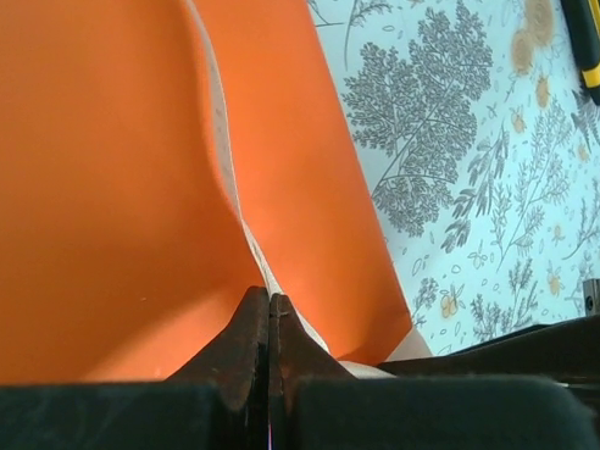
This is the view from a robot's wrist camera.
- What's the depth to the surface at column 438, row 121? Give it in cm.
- It's about 28.8 cm away.
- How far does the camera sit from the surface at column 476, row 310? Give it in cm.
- About 31.3 cm from the camera.
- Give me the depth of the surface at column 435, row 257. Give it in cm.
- About 28.6 cm from the camera.
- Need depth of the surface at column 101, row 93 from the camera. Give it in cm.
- I'd say 15.2 cm.
